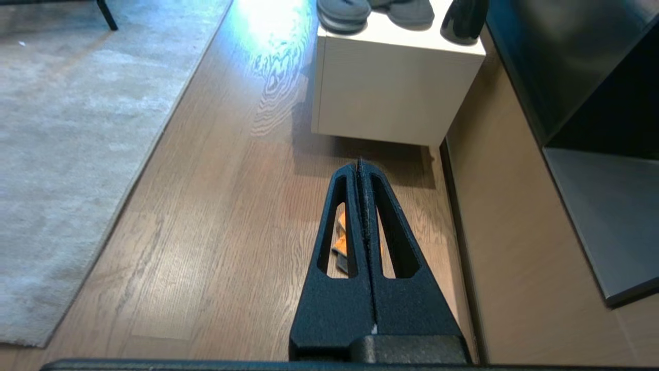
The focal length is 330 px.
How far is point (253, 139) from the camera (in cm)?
105.6
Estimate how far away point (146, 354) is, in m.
0.693
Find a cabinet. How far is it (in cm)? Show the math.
Pixel: (391, 98)
Endpoints: (314, 60), (474, 78)
Size in pixels = sqrt((474 - 314)^2 + (78 - 60)^2) = 161 px
True size: about 38.1 cm
Distance from the camera = focal length * true size / size in pixels = 330 * 38.1 / 161 = 78.1 cm
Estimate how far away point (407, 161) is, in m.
1.070
